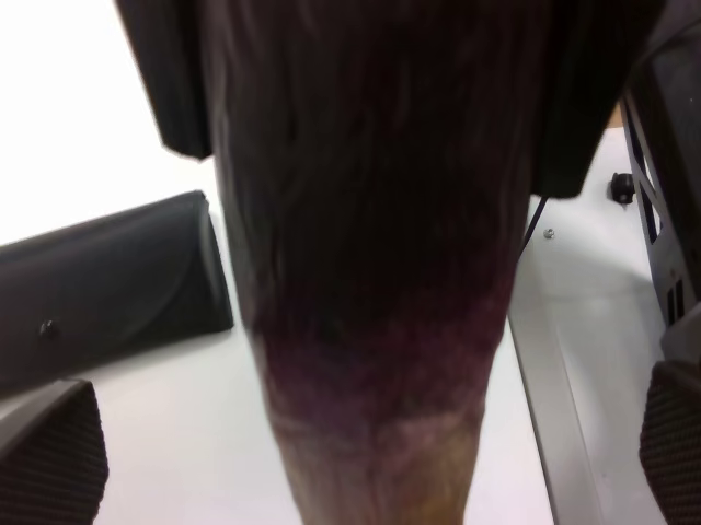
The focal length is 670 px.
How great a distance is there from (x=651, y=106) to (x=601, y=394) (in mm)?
195

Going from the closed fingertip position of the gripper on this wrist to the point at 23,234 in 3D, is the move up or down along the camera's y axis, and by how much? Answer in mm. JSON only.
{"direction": "up", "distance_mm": 43}

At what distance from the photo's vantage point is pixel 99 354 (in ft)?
1.000

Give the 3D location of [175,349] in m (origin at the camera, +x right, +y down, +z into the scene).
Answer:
(-0.089, 0.043, 0.335)

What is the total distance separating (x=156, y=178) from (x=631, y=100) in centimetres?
27.0

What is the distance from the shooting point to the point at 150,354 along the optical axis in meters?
0.333

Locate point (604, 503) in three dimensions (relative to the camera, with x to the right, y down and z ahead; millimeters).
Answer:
(154, 148, 417)

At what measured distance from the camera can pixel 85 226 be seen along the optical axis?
303 millimetres

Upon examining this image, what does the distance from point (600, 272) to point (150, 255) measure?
32.9 cm

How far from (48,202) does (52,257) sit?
0.068 m

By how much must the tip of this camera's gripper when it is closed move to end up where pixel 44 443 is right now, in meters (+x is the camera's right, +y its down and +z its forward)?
(-0.049, -0.001, -0.020)

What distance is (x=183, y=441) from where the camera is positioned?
32.3 centimetres

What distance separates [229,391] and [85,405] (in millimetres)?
224

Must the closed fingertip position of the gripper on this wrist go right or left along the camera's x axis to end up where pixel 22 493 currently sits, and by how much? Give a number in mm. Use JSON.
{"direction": "left", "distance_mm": 50}

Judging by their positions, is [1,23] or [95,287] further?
[1,23]

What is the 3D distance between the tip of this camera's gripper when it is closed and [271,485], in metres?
0.222

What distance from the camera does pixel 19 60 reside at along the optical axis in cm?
37.4

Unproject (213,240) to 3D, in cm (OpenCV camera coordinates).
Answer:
(-6.7, -1.2, 32.0)

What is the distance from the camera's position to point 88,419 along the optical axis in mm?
115

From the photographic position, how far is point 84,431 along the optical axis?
0.370 feet

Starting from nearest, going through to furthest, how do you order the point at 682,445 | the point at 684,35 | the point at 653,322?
the point at 682,445, the point at 684,35, the point at 653,322

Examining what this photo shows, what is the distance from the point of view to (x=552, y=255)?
0.488 metres

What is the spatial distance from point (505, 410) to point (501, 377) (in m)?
0.017

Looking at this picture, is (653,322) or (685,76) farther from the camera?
(653,322)

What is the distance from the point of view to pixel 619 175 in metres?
0.509

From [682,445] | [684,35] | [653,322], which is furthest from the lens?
[653,322]

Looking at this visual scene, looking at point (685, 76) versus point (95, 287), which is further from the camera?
point (685, 76)
